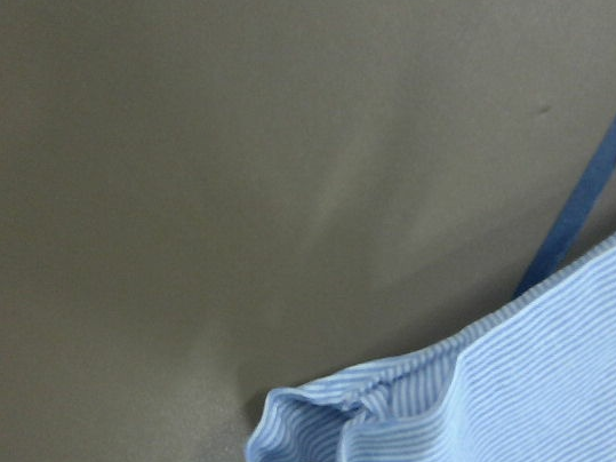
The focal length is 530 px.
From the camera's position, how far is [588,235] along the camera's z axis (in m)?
0.193

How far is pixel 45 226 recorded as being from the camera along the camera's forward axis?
0.158m

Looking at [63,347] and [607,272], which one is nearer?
[63,347]

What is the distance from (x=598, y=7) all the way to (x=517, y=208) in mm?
71

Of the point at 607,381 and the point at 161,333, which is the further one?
the point at 607,381

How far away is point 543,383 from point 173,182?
144 millimetres

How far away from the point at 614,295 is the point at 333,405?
0.105 meters

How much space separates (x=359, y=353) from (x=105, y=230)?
9.1 centimetres

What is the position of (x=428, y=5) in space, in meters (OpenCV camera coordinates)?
(0.037, -0.071, 0.168)

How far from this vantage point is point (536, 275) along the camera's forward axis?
0.625ft

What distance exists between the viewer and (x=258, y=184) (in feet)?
0.538

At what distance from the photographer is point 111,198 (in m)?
0.160

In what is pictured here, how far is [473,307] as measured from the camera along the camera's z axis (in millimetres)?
186

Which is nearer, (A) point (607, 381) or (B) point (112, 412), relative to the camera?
(B) point (112, 412)

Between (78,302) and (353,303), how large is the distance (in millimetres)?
87

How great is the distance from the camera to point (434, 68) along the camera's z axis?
0.170 metres

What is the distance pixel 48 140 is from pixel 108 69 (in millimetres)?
27

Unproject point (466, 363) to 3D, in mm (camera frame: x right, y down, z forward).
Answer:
(52, 43, 175)

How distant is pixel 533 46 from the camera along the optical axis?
17.7 cm

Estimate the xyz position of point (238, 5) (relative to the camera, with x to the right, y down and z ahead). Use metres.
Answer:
(-0.021, -0.068, 0.161)

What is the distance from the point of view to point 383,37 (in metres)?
0.167
